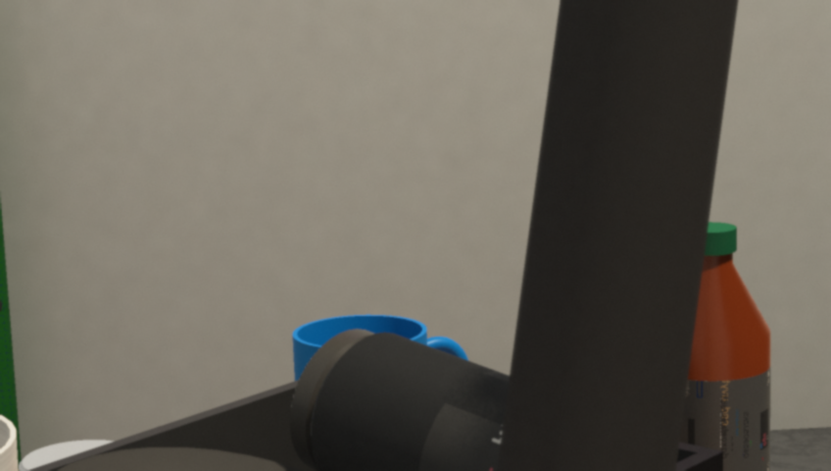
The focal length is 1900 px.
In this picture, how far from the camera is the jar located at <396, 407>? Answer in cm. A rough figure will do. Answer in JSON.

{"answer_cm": 90}

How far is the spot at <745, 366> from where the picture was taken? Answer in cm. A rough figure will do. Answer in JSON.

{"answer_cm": 104}

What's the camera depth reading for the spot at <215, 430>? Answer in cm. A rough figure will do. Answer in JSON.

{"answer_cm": 101}

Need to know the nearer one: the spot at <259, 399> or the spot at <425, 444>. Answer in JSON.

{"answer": "spot at <425, 444>"}

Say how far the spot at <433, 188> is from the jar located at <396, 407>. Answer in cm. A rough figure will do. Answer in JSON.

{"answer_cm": 324}

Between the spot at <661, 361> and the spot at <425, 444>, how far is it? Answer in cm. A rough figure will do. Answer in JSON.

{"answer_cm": 36}

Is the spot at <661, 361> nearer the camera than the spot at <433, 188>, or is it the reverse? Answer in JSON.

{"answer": "spot at <661, 361>"}

